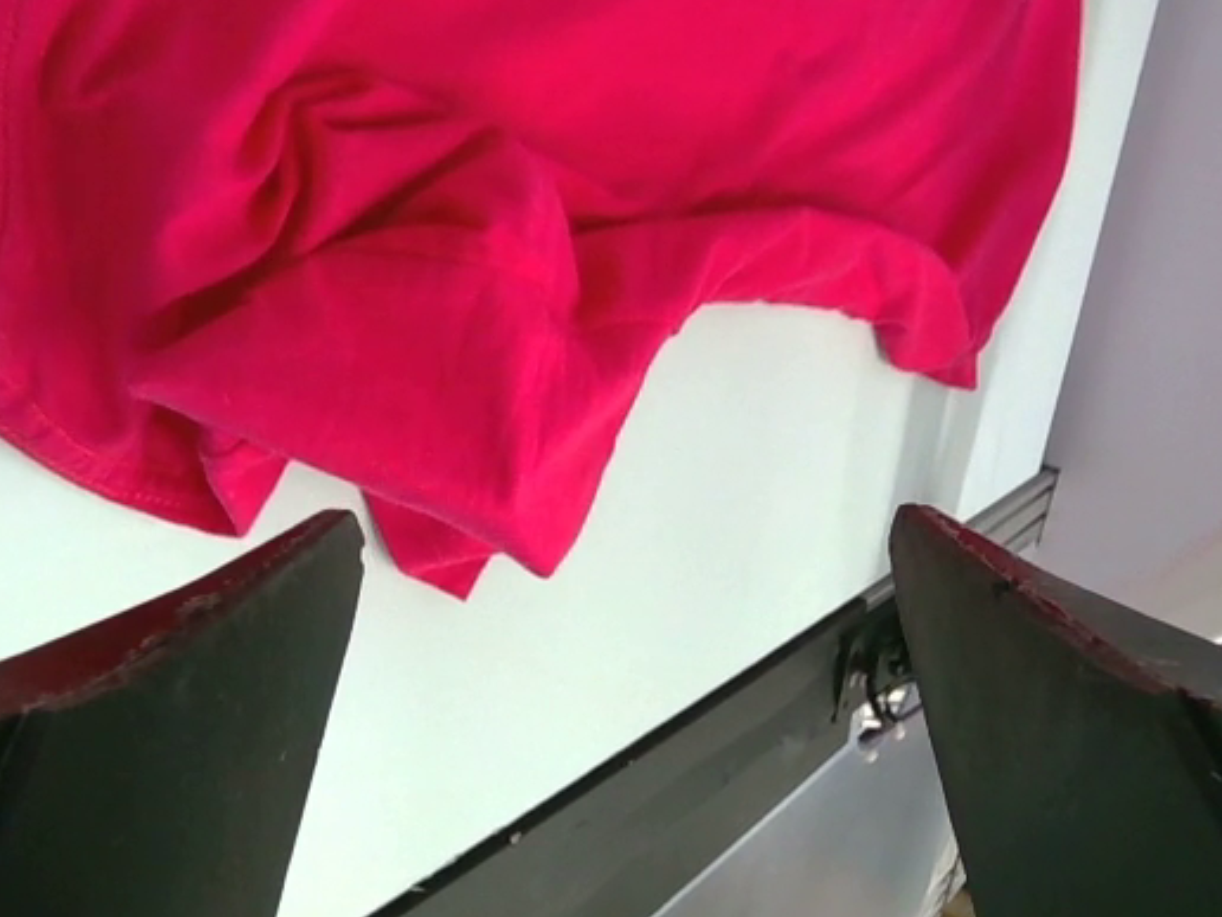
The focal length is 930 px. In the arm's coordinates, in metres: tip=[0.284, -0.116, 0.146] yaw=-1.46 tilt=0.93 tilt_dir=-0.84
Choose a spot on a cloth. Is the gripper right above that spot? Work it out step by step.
Cloth: at (344, 159)
Where the gripper would land: (333, 395)
Error right in the image ≈ 0.027 m
Error up in the image ≈ 0.045 m
Image right, in the arm's axes = (cos(yaw), sin(yaw)) = (cos(-1.46), sin(-1.46)) = (0.111, -0.994)
Image up, in the arm's axes = (-sin(yaw), cos(yaw)) = (0.994, 0.111)
Move = error right × image right + error up × image up = 0.027 × (0.111, -0.994) + 0.045 × (0.994, 0.111) = (0.048, -0.022) m
New position = tip + move = (0.284, -0.116) + (0.048, -0.022) = (0.332, -0.138) m
Length of the move = √(0.048² + (-0.022)²) = 0.053 m
Lined up (within 0.02 m)? 0.053 ≥ 0.02, so no
